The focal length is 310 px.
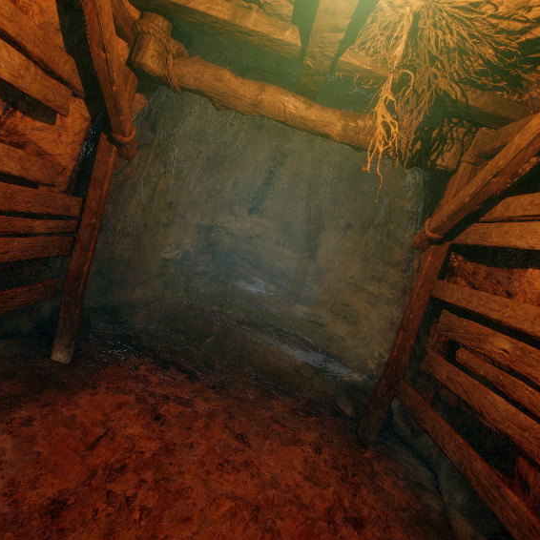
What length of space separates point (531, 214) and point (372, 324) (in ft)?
13.0

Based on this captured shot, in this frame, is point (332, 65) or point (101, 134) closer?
point (332, 65)

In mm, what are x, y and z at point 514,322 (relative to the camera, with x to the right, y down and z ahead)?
(2056, 449, 2596)

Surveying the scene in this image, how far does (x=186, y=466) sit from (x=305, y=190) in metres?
10.9

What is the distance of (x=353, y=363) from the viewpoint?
654 centimetres

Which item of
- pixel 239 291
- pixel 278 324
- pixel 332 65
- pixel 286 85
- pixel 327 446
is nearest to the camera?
pixel 332 65

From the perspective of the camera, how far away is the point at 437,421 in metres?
3.10

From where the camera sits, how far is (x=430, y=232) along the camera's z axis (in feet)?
12.0

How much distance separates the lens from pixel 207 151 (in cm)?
898

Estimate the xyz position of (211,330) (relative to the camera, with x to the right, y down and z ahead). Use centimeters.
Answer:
(-120, 124, 619)

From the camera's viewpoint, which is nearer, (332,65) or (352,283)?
(332,65)

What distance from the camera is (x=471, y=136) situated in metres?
3.54

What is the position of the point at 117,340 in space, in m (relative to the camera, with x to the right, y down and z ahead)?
(-2.50, 1.15, 4.94)

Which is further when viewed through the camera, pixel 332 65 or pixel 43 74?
pixel 332 65

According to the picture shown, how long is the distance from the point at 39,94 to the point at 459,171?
440 cm

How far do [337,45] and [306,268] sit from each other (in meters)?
10.4

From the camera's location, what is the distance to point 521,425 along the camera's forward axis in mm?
2299

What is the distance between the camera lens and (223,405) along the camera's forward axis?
392cm

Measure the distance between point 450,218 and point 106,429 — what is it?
4177mm

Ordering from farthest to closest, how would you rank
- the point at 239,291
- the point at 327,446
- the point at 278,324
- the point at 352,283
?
the point at 239,291, the point at 278,324, the point at 352,283, the point at 327,446

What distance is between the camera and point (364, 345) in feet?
21.0

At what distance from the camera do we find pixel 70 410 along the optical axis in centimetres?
301

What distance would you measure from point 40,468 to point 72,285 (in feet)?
6.61
